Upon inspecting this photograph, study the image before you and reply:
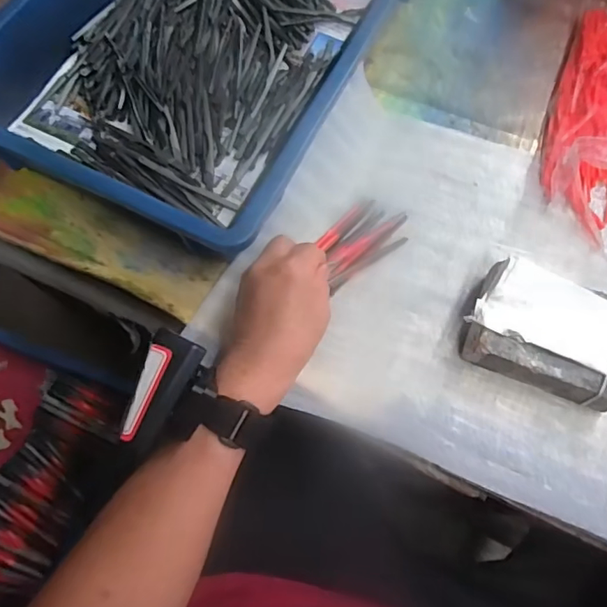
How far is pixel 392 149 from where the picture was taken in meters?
0.482

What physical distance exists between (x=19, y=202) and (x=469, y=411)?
414 mm

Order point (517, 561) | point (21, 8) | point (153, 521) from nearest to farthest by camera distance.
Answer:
point (153, 521) < point (517, 561) < point (21, 8)

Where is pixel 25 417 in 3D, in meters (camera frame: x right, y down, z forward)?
(-0.317, 0.130, 0.626)

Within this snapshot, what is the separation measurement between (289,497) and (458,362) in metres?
0.173

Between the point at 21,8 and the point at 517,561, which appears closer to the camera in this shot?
the point at 517,561

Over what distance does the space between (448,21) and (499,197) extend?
21.6 centimetres

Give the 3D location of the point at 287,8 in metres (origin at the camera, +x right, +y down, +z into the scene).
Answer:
(-0.014, -0.302, 0.527)

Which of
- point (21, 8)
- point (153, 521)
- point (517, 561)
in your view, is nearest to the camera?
point (153, 521)

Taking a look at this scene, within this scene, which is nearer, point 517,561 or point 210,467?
point 210,467

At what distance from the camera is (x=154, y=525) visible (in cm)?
29.5

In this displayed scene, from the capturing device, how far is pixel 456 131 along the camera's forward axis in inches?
19.51

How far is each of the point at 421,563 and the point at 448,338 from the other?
0.183 metres

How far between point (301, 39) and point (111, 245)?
281 millimetres

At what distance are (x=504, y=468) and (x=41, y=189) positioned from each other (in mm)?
443

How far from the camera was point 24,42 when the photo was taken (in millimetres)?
469

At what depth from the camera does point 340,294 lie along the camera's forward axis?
1.411 feet

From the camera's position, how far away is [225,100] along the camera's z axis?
486 mm

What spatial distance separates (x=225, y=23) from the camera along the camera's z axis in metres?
0.516

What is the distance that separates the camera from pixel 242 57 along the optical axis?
19.70 inches

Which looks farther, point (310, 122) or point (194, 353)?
point (310, 122)

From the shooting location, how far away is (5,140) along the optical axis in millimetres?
398

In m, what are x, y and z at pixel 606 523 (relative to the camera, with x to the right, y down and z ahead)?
(0.216, 0.156, 0.365)
